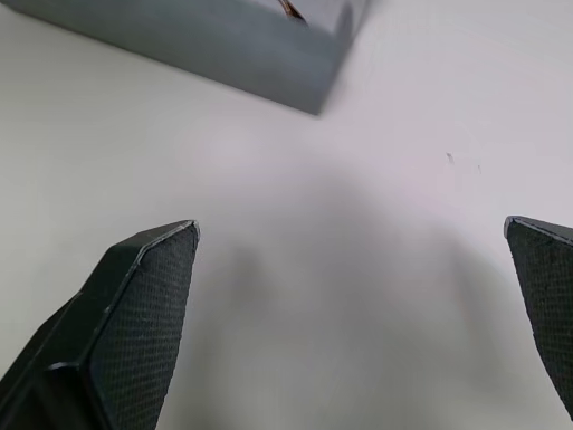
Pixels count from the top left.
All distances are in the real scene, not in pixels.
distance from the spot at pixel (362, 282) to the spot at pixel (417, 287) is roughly 0.018m
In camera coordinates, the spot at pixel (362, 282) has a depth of 0.146m.
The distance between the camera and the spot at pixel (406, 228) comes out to 0.161m.
